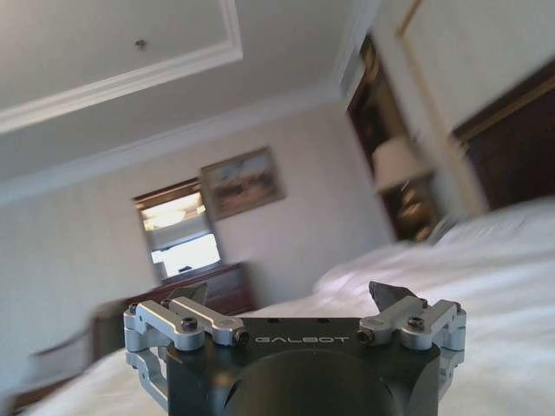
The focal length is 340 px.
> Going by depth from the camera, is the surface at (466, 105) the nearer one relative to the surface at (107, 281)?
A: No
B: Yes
B: Yes
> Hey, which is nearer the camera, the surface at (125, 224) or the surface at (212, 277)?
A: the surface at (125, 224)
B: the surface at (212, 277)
B: the surface at (212, 277)
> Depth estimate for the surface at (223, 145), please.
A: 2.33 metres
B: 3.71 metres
B: 3.71 metres
